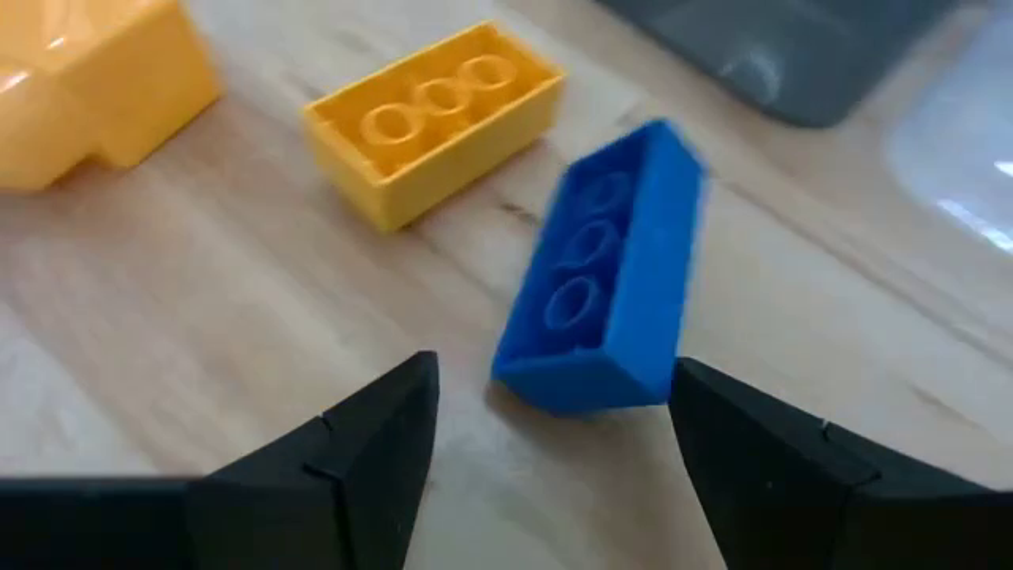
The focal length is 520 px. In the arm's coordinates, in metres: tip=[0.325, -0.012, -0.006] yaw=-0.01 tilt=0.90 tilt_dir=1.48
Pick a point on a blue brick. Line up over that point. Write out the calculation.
Blue brick: at (603, 293)
Spot straight below the gripper: (558, 376)
Error right in the image ≈ 0.006 m
Error up in the image ≈ 0.010 m
Image right, in the arm's axes = (cos(yaw), sin(yaw)) = (cos(-0.01), sin(-0.01)) = (1.000, -0.010)
Image up, in the arm's axes = (-sin(yaw), cos(yaw)) = (0.010, 1.000)
Move = error right × image right + error up × image up = 0.006 × (1.000, -0.010) + 0.010 × (0.010, 1.000) = (0.006, 0.010) m
Goal = tip + move = (0.325, -0.012) + (0.006, 0.010) = (0.331, -0.002) m
Distance to move = √(0.006² + 0.010²) = 0.012 m
Lined up before the move (within 0.02 m)? 0.012 < 0.02, so yes
